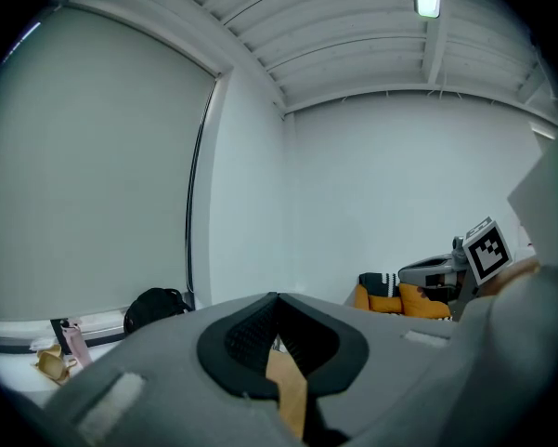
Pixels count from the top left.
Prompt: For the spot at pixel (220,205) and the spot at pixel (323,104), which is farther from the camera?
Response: The spot at pixel (323,104).

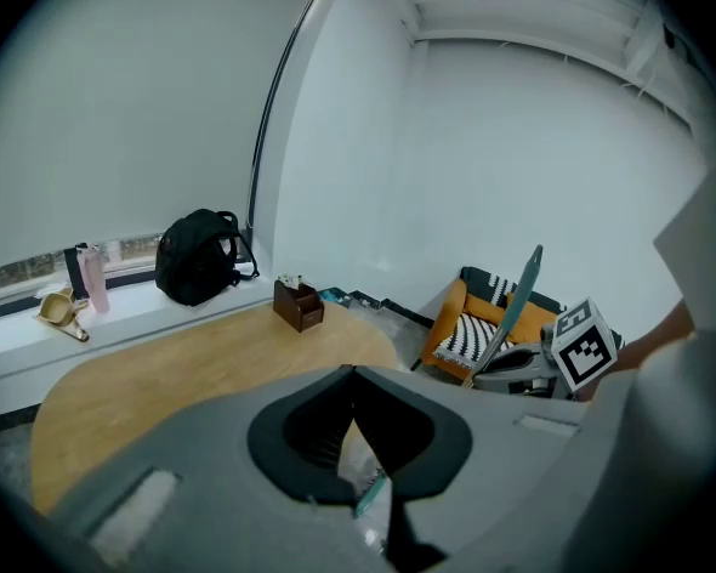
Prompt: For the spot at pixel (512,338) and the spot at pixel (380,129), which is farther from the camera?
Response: The spot at pixel (380,129).

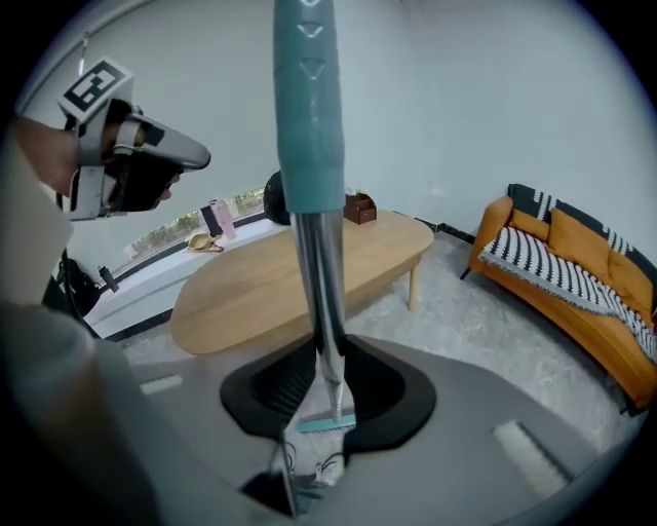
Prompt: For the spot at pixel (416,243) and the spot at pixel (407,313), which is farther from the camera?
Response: The spot at pixel (407,313).

